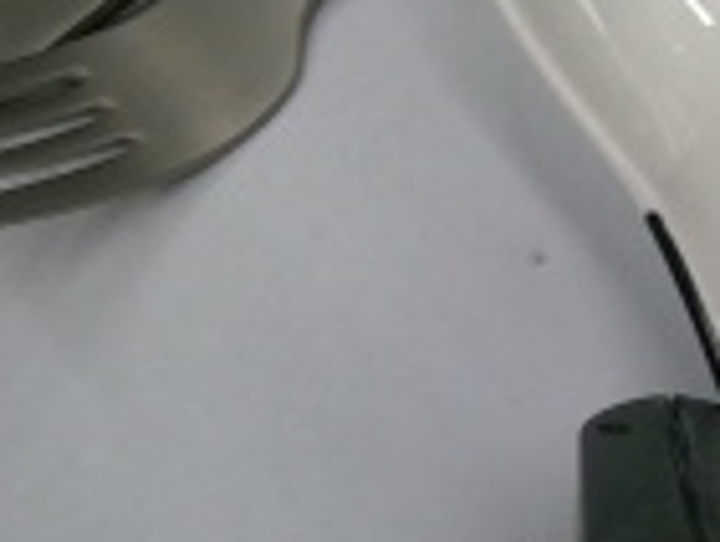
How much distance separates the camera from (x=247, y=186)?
0.134 m

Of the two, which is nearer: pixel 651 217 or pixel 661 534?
pixel 661 534

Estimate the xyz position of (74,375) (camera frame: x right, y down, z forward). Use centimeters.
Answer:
(-3.1, 1.2, 13.0)

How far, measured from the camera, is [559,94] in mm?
126

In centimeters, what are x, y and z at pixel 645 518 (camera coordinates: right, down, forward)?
(2.0, 1.7, 7.5)

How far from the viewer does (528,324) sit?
118 millimetres

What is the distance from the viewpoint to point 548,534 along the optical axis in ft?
0.357

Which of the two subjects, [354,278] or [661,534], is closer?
[661,534]

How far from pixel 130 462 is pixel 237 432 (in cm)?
1.2

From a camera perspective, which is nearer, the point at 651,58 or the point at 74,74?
the point at 651,58

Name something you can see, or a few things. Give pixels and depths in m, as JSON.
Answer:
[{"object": "white spoon", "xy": [676, 23], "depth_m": 0.115}]

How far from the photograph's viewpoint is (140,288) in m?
0.132

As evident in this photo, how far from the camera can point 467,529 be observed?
0.365ft

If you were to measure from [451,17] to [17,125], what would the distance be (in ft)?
0.173

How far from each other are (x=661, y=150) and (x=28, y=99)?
7.5cm

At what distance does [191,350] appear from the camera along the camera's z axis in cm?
12.7

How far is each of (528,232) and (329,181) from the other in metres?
0.024

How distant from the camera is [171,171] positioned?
0.443 ft
